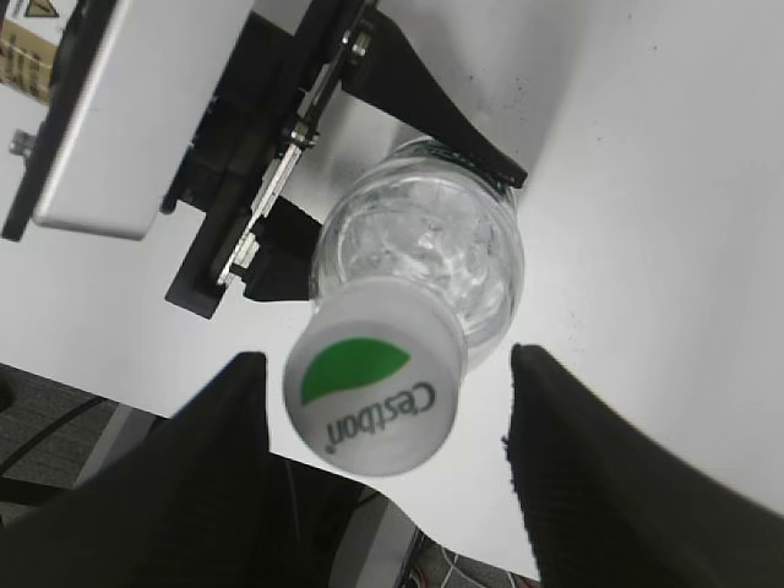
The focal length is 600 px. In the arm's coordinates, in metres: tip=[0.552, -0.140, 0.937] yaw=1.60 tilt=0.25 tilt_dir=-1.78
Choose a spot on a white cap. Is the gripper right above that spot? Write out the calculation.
White cap: at (374, 374)
Where the gripper would land: (389, 397)
Offset right in the picture ≈ 0.003 m
Offset up in the picture ≈ 0.018 m
Picture right, in the arm's axes = (cos(yaw), sin(yaw)) = (cos(1.60), sin(1.60)) = (-0.029, 1.000)
Picture up, in the arm's axes = (-sin(yaw), cos(yaw)) = (-1.000, -0.029)
Move = offset right × picture right + offset up × picture up = 0.003 × (-0.029, 1.000) + 0.018 × (-1.000, -0.029) = (-0.018, 0.002) m
New position = tip + move = (0.552, -0.140) + (-0.018, 0.002) = (0.534, -0.138) m
Distance to move = √((-0.018)² + 0.002²) = 0.018 m
Lined up (within 0.02 m)? 0.018 < 0.02, so yes
